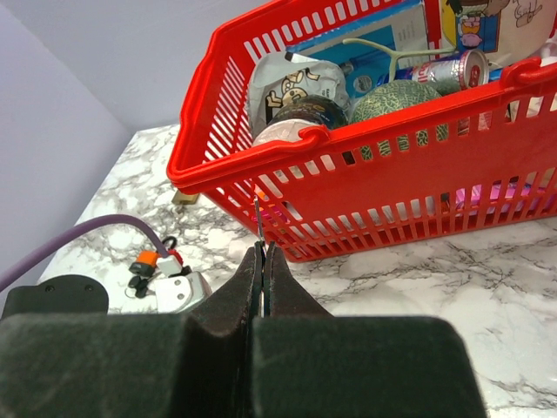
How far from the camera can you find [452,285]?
395 millimetres

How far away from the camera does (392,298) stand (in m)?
0.414

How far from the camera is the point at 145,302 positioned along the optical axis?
1.886 feet

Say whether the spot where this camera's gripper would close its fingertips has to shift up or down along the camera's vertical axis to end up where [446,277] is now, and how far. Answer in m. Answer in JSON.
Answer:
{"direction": "down", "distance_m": 0.059}

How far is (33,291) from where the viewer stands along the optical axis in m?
0.254

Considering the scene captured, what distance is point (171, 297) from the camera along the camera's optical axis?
30.2cm

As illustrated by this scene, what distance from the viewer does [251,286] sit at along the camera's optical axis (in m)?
0.099

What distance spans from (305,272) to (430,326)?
0.458 m

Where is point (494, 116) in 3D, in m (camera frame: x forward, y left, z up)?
(0.256, -0.162, 0.072)

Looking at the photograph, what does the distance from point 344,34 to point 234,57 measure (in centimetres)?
16.2

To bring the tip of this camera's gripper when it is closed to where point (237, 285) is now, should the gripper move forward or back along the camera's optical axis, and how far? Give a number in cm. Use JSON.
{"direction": "back", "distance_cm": 5.0}

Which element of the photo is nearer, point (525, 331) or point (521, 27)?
point (525, 331)

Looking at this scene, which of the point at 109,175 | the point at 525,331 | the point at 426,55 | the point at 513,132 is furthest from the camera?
the point at 109,175

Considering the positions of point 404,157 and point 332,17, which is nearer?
point 404,157

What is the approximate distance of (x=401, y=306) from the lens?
0.403 metres

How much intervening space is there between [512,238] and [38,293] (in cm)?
47.7

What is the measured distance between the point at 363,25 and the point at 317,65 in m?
0.088

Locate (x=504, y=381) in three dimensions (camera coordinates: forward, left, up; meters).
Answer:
(0.324, -0.215, -0.164)

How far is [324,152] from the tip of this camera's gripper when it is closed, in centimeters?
14.8

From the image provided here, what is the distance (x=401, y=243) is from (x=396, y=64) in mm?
238

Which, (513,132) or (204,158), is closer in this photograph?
(513,132)

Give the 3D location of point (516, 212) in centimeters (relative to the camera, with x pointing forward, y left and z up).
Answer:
(38.6, -27.0, -0.2)

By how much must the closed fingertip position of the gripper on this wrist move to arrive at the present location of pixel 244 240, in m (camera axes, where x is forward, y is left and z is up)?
(0.418, 0.055, -0.030)

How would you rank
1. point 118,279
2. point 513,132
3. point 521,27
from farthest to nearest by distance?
point 118,279 > point 521,27 > point 513,132

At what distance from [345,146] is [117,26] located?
2.251 ft

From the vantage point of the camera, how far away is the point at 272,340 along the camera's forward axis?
0.032 meters

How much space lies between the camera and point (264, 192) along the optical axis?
34.1 cm
